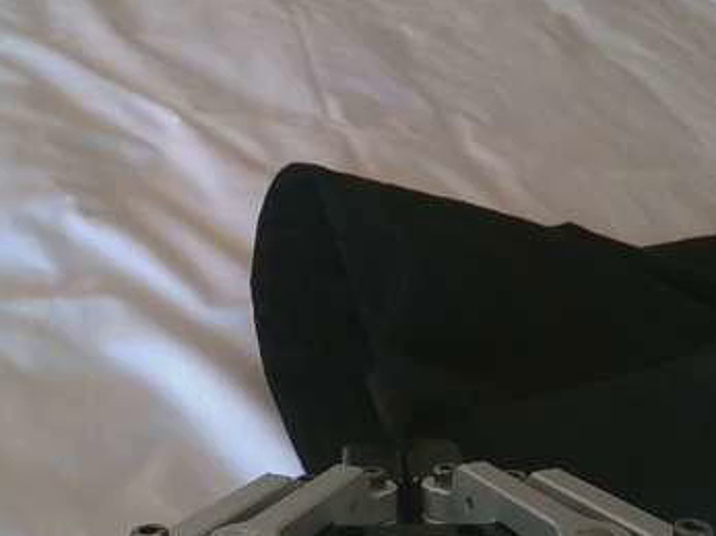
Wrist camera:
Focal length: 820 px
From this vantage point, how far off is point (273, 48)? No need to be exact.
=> 64 centimetres.
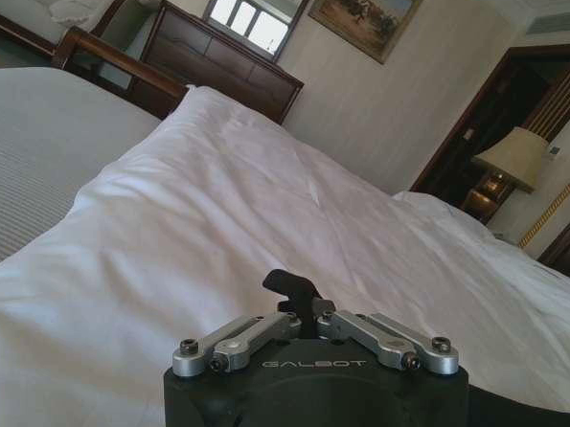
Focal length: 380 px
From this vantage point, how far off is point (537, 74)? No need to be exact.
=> 333 centimetres.
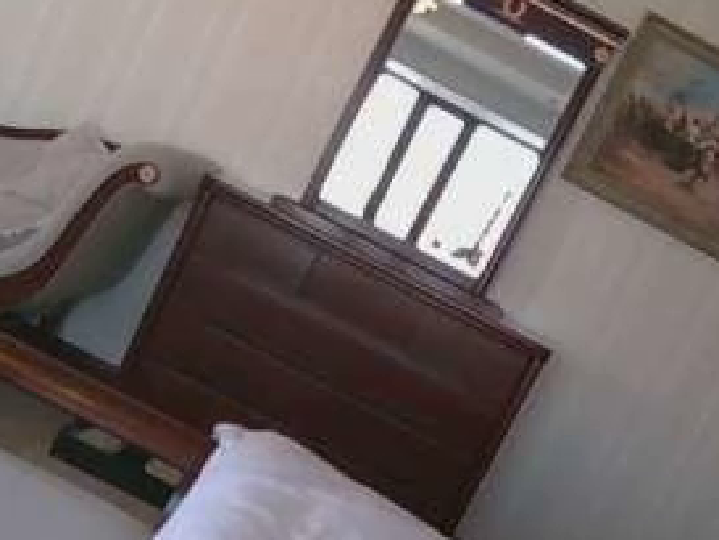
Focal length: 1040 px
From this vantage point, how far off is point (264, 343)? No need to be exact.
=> 324 centimetres.
